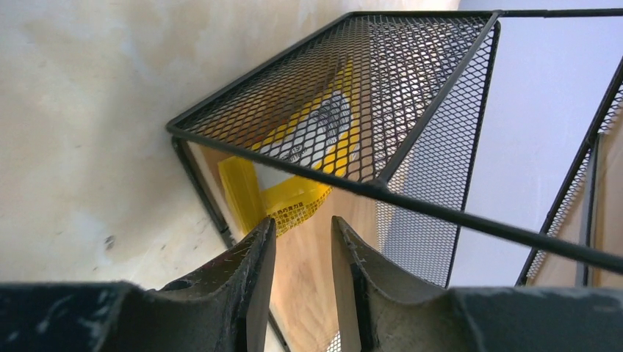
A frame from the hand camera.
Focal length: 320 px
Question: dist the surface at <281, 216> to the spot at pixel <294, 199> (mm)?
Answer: ~12 millimetres

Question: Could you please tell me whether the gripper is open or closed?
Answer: It is open.

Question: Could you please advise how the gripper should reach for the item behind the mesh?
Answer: Slowly, avoiding the black frame.

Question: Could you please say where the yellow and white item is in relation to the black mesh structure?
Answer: The yellow and white item is inside the black mesh structure.

